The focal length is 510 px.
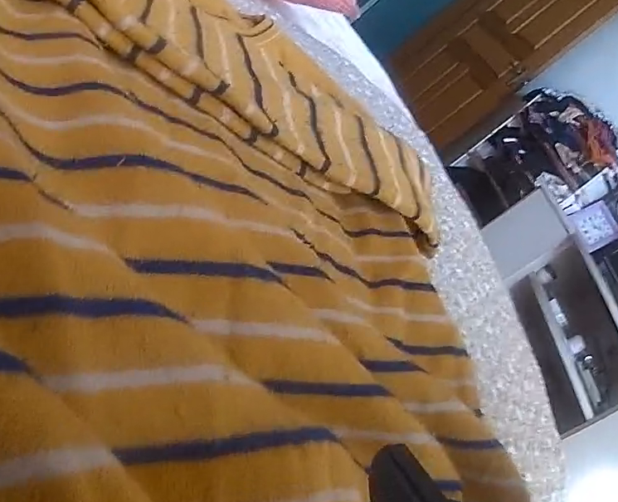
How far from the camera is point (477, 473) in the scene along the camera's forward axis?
0.783 ft

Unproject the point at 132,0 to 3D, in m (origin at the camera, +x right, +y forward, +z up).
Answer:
(-0.096, 0.268, 0.154)

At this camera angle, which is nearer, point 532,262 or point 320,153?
point 320,153

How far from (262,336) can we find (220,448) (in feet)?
0.17

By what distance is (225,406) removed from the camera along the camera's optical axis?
0.410 feet

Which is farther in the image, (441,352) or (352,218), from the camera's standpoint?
(352,218)

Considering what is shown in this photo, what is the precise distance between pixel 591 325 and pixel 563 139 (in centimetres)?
86.2

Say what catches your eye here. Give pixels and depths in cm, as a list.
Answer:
- striped mustard sweater [125,266]: 13.3 cm

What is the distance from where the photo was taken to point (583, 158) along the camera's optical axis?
2029 millimetres

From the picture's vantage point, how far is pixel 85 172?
161 mm

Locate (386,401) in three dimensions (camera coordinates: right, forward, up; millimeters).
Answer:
(32, 192, -57)

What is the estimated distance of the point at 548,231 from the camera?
179.1 cm

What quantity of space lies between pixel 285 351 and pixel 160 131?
0.390 feet

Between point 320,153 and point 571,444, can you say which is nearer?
point 320,153

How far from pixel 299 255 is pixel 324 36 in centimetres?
65.8

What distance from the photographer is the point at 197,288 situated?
0.16m

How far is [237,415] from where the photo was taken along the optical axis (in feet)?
0.41

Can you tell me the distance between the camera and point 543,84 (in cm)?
250.3
